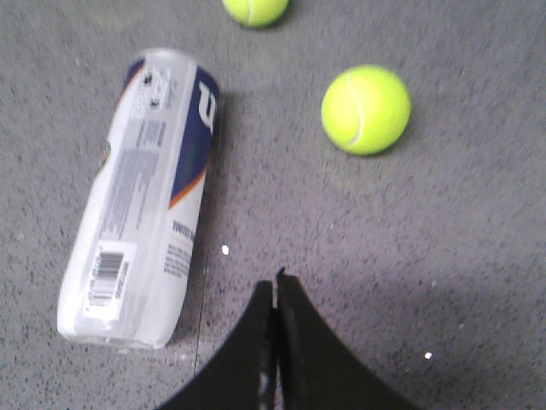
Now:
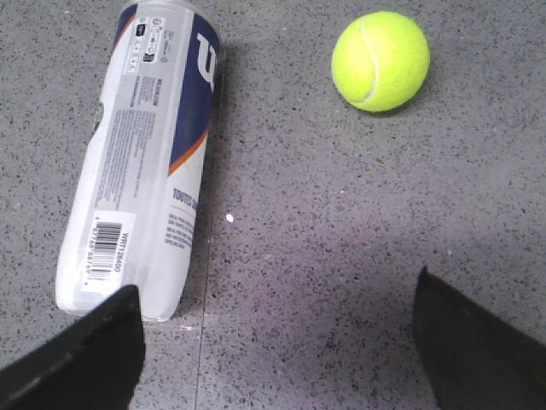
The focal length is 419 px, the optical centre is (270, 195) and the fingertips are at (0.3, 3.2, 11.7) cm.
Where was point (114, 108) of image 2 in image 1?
[121, 148]
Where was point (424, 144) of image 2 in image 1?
[408, 183]
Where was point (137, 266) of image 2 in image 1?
[137, 294]
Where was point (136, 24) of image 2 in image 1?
[144, 74]
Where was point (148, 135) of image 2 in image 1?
[151, 173]
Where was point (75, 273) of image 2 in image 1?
[77, 299]
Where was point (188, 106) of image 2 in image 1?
[189, 147]
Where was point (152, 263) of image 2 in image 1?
[150, 291]
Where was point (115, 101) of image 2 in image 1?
[122, 141]
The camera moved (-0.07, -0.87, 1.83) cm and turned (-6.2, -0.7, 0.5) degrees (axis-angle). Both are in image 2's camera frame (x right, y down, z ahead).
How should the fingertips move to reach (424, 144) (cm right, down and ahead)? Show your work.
Match in image 1: (408, 183)
Lens distortion: small
Corrected for the turn = (408, 183) rotated by (6.2, 0.7, -0.5) degrees = (415, 136)
Parallax in x = 415 - 424 = -9 px, too small to triangulate
Estimated depth ≈ 31.2 cm
Right of the camera = (x - centre x) × depth / focal length = (424 - 270) × 31.2 / 419 = 11.5 cm
Down from the camera = (y - centre y) × depth / focal length = (144 - 195) × 31.2 / 419 = -3.8 cm
From the fingertips = (right, down, depth) - fingertips = (11.5, -3.8, 31.2) - (0.3, 3.2, 11.7) = (11.2, -7.0, 19.5) cm
Would closing now pinch that exact spot? no
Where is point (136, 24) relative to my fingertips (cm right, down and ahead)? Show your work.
Match in image 1: (144, 74)
Lens distortion: small
Corrected for the turn = (144, 74) rotated by (6.2, 0.7, -0.5) degrees = (144, 25)
Parallax in x = 144 - 136 = 8 px, too small to triangulate
Estimated depth ≈ 28.7 cm
Right of the camera ≈ -9.0 cm
Down from the camera ≈ -11.6 cm
From the fingertips = (right, down, depth) - fingertips = (-9.0, -11.6, 28.7) - (0.3, 3.2, 11.7) = (-9.3, -14.8, 17.0) cm
Would closing now pinch that exact spot? no
